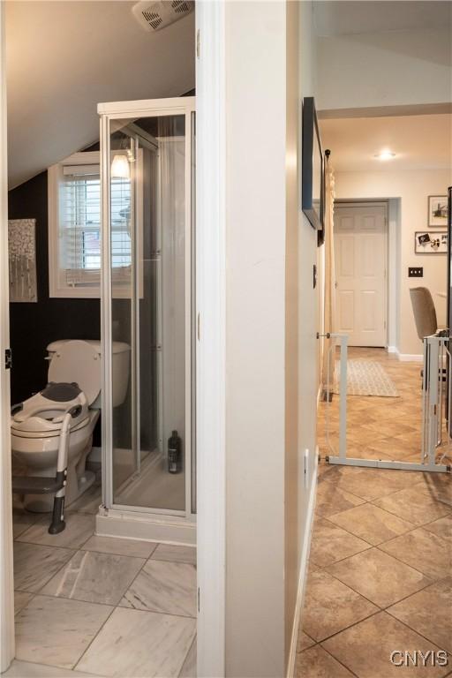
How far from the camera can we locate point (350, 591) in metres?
2.01

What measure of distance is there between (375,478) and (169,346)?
4.98ft

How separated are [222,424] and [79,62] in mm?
2079

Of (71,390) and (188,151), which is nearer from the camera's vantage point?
(188,151)

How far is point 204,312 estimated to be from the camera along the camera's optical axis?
138 cm

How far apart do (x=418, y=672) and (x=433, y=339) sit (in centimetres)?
203

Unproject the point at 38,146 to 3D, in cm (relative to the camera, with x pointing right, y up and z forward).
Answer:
(-111, 114, 312)

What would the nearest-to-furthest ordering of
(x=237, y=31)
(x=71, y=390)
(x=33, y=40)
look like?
(x=237, y=31) → (x=33, y=40) → (x=71, y=390)

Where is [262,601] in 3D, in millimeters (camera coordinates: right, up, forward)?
(96, -686, 1375)

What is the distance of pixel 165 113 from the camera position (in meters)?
2.44

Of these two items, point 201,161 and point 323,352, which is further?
point 323,352

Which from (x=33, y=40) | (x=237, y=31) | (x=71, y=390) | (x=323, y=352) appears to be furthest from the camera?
(x=323, y=352)

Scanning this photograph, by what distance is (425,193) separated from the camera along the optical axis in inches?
285

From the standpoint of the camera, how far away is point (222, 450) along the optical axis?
1379 millimetres

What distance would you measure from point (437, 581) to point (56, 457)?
181 cm

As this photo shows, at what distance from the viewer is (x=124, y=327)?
2.57 meters

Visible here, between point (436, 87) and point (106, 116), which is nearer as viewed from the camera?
point (106, 116)

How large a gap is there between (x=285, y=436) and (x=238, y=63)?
0.96m

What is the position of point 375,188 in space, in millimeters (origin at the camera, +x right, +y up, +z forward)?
(2075, 2088, 7297)

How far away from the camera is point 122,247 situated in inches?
100

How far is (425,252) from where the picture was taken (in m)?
7.29

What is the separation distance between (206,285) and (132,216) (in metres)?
1.33

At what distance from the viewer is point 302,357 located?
1956 millimetres
